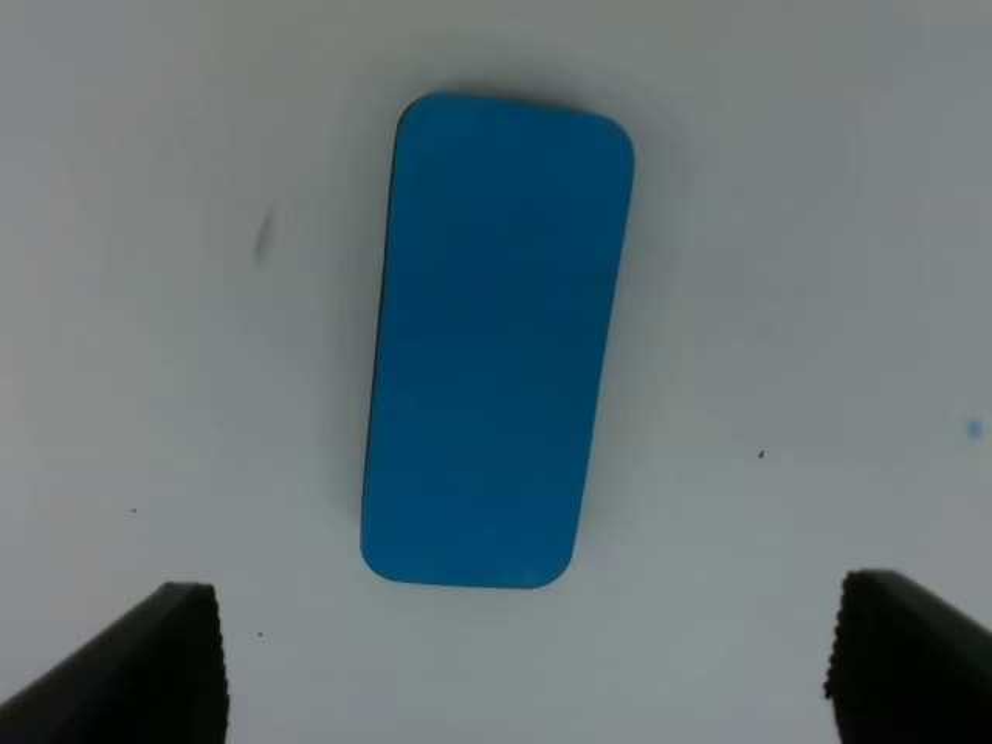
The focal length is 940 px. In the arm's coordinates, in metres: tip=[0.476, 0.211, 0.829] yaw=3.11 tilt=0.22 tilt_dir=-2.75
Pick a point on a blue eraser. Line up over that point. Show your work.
Blue eraser: pixel (496, 343)
Spot straight below the gripper: (442, 406)
Error right in the picture ~ 0.012 m
Error up in the picture ~ 0.012 m
Picture right, in the arm's axes = (cos(yaw), sin(yaw)) = (cos(3.11), sin(3.11)) = (-1.000, 0.032)
Picture up, in the arm's axes = (-sin(yaw), cos(yaw)) = (-0.032, -1.000)
Move = error right * picture right + error up * picture up = 0.012 * (-1.000, 0.032) + 0.012 * (-0.032, -1.000) = (-0.012, -0.012) m
Goal = tip + move = (0.476, 0.211) + (-0.012, -0.012) = (0.464, 0.199) m
Distance to move = sqrt((-0.012)**2 + (-0.012)**2) = 0.017 m
Lined up to begin with (within 0.02 m)? 0.017 < 0.02, so yes
